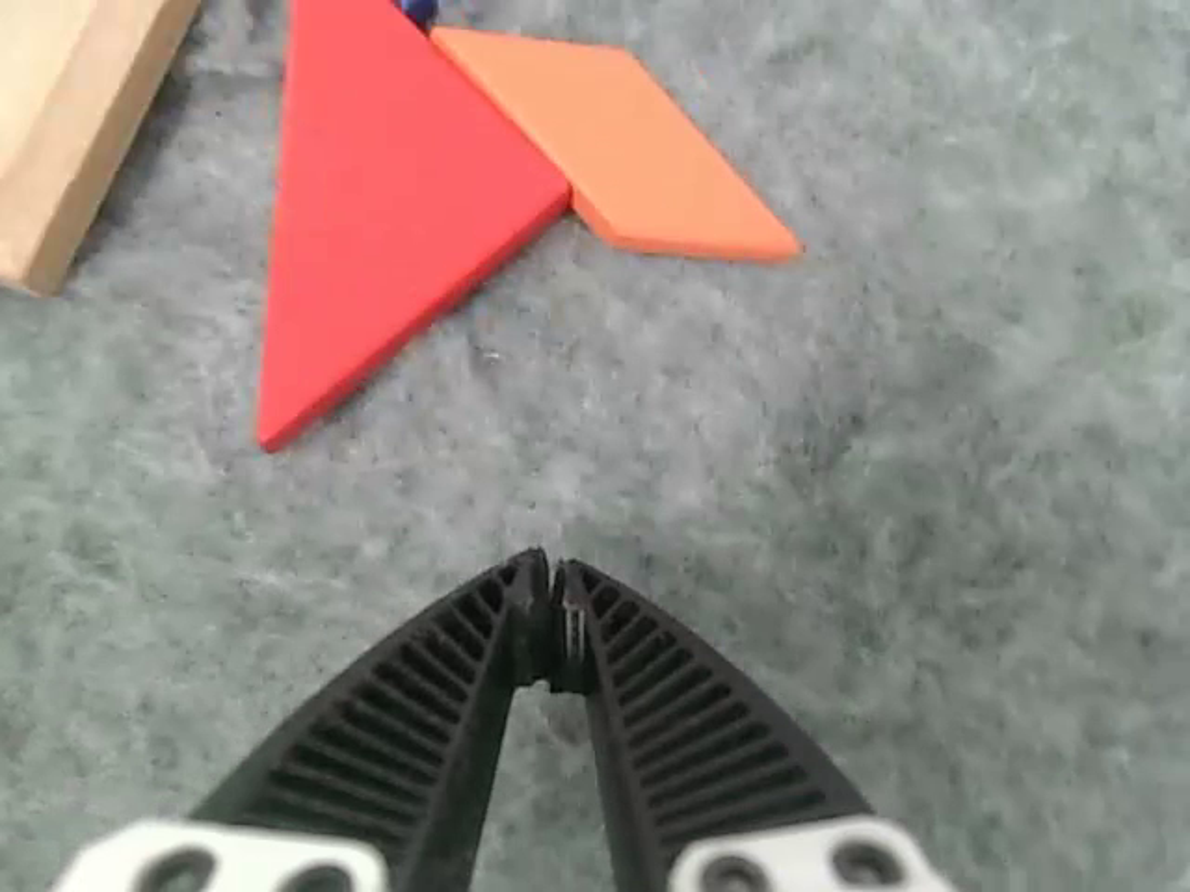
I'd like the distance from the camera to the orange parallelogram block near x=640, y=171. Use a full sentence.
The distance from the camera to the orange parallelogram block near x=640, y=171 is 151 mm.
